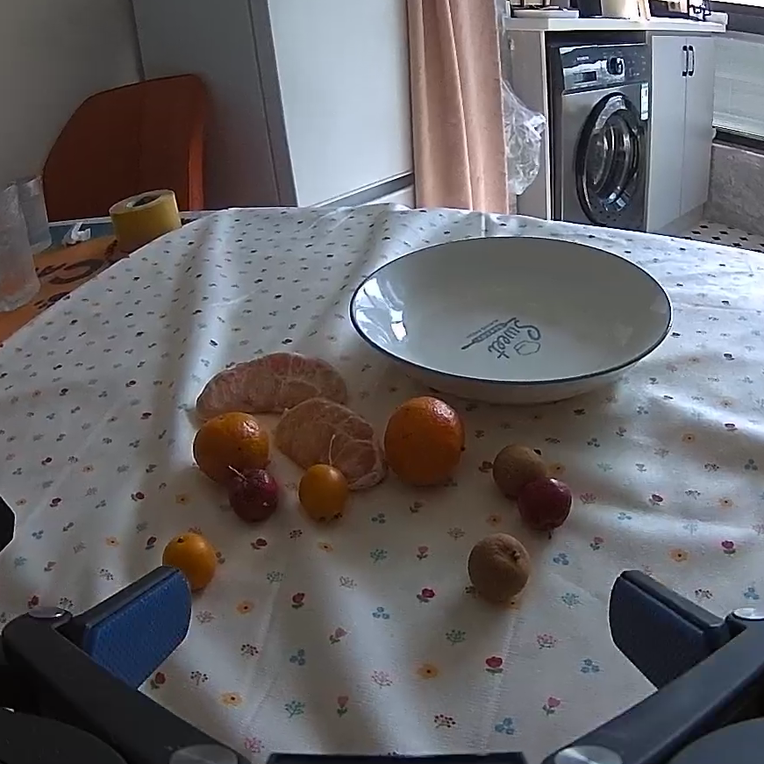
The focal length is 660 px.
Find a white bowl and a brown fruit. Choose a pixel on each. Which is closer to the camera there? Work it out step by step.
White bowl: at (488, 317), depth ≈ 45.8 cm
Brown fruit: at (497, 563), depth ≈ 25.8 cm
Compare the depths: 25.8 < 45.8
Closer: brown fruit
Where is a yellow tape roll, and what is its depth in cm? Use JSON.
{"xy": [141, 218], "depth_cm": 67.5}
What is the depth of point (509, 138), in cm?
152.3
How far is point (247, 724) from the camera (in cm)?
22.5
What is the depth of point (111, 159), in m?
1.25
